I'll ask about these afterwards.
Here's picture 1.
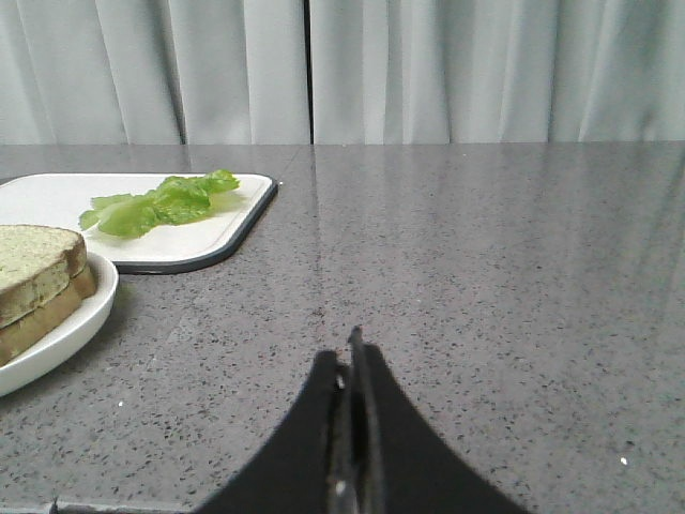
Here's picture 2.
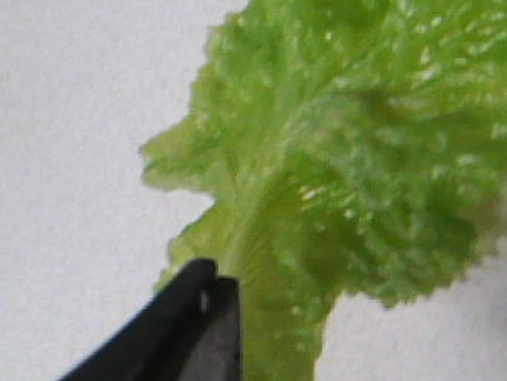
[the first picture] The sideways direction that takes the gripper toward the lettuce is left.
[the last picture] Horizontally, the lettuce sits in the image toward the right.
